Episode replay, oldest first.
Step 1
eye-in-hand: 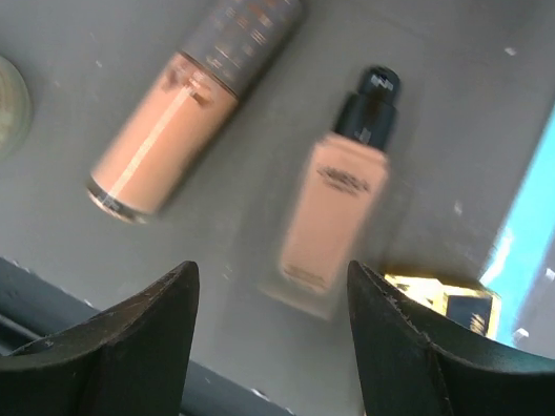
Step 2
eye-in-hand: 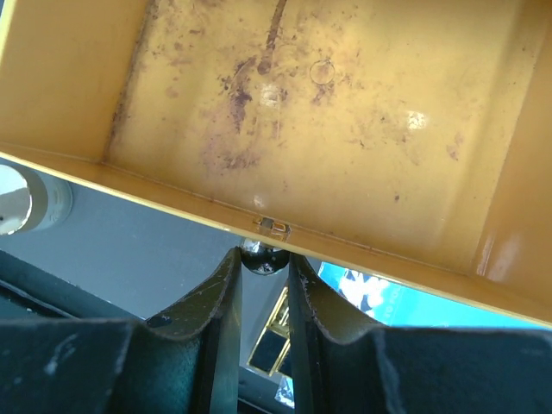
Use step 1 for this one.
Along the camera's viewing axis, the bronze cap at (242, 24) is 164 mm out.
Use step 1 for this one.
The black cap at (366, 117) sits 162 mm from the camera.
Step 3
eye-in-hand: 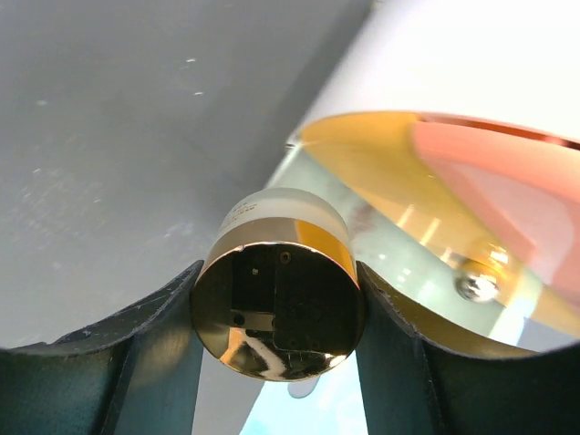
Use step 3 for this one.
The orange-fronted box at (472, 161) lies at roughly 96 mm from the camera.
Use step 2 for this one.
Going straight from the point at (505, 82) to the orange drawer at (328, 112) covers 93 mm.
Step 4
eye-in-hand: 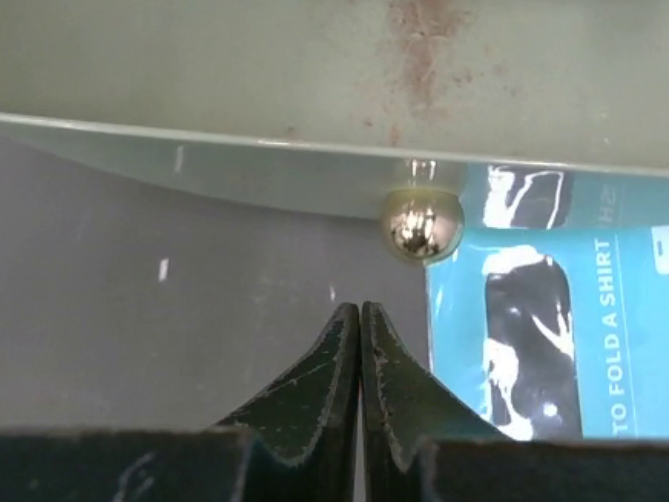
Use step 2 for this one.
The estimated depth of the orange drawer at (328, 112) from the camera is 181 mm.
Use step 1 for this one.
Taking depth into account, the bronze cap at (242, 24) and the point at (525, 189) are 141 mm apart.
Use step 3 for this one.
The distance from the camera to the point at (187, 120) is 244 mm.
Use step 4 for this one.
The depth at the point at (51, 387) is 218 mm.
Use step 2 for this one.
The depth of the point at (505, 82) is 174 mm.
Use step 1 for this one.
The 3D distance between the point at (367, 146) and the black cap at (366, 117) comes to 12 mm.
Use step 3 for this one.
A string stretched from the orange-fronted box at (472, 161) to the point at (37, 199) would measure 239 mm.
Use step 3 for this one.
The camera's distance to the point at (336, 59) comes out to 280 mm.
